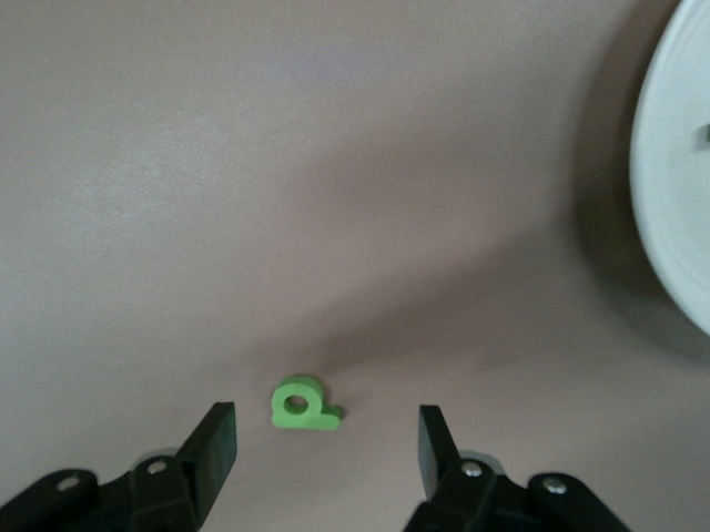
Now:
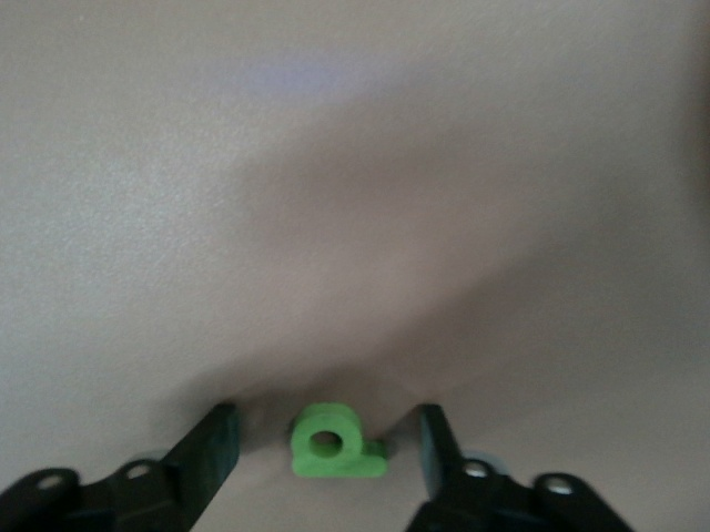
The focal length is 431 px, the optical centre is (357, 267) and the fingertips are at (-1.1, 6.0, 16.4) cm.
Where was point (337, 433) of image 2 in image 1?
[304, 397]
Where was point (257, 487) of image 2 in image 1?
[246, 433]
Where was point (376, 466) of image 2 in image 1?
[331, 422]
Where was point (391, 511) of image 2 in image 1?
[342, 455]
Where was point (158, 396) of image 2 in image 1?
[162, 374]
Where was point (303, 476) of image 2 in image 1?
[279, 426]
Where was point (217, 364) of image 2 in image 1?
[219, 345]
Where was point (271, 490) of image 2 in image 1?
[256, 436]
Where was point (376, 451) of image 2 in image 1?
[332, 412]
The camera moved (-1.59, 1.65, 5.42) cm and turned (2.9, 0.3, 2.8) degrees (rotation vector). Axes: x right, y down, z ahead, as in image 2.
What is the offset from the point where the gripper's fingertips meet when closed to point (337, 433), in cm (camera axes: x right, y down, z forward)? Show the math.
Match in image 1: (304, 397)
Lens distortion: small
With the camera's turn undone = (304, 397) rotated by (-2.9, -0.3, -2.8) degrees = (308, 424)
Disparity in x = 308 - 337 = -29 px
Pixels from centre = 308 - 357 = -49 px
Depth = (focal length * move right - pixels from centre * move ahead) / disparity = (431 * (-1.59) - (-49) * 5.42) / (-29) = (-685.29 - (-265.58)) / (-29) = -419.71 / (-29) = 14.5 cm
Right of the camera = (x - centre x) * depth / focal length = (337 - 357) * 14.5 / 431 = -0.7 cm
Down from the camera = (y - centre y) * depth / focal length = (433 - 267) * 14.5 / 431 = 5.6 cm
Offset = (right, down, depth) - fingertips = (-0.7, 5.6, 14.5) - (-1.1, 6.0, 16.4) = (0.4, -0.4, -1.9) cm
Between the fingers? yes
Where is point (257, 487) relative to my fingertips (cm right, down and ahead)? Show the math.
Match in image 1: (246, 433)
Lens distortion: small
With the camera's turn undone = (246, 433) rotated by (-2.9, -0.3, -2.8) degrees = (250, 464)
Disparity in y = 464 - 487 = -23 px
Pixels from centre = 464 - 267 = 197 px
Depth = (focal length * move down - pixels from centre * move ahead) / disparity = (431 * 1.65 - 197 * 5.42) / (-23) = (711.15 - 1067.74) / (-23) = -356.59 / (-23) = 15.5 cm
Right of the camera = (x - centre x) * depth / focal length = (257 - 357) * 15.5 / 431 = -3.6 cm
Down from the camera = (y - centre y) * depth / focal length = (487 - 267) * 15.5 / 431 = 7.9 cm
Offset = (right, down, depth) - fingertips = (-3.6, 7.9, 15.5) - (-1.1, 6.0, 16.4) = (-2.5, 1.9, -0.9) cm
Between the fingers? no
